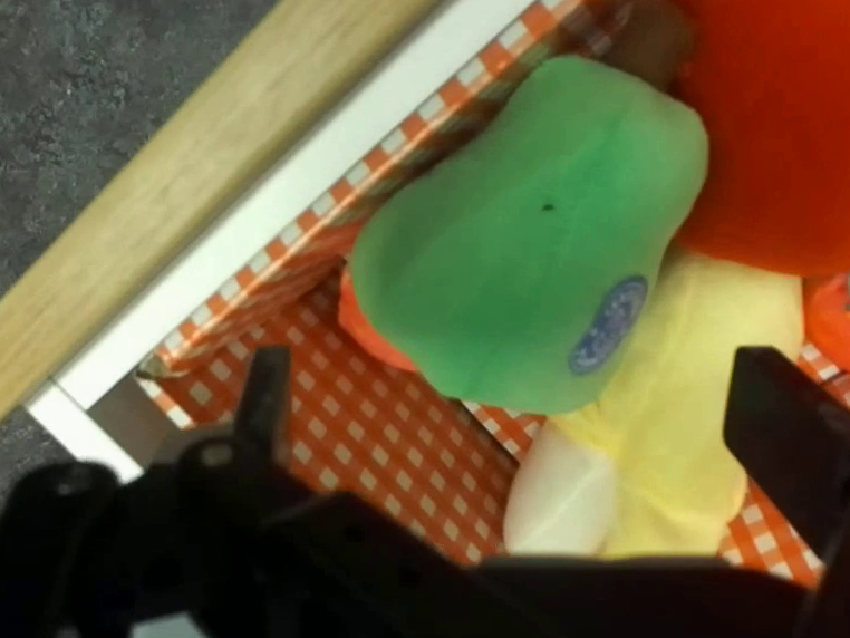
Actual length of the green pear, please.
0.078 m
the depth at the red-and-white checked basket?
0.259 m
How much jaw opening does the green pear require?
0.055 m
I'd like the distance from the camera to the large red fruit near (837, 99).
0.169 m
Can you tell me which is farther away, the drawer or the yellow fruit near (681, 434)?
the yellow fruit
